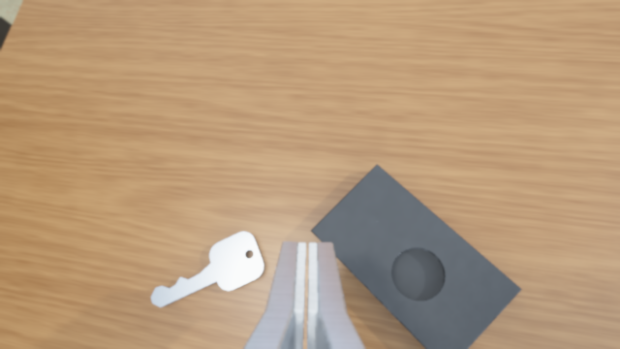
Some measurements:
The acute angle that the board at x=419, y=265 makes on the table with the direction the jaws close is 45°.
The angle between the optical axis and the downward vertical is 20°.
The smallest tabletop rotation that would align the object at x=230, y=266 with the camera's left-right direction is 23°.
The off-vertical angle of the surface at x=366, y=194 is 90°.
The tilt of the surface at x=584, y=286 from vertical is 90°.
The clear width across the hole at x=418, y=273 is 2cm.
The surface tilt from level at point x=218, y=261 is 0°.
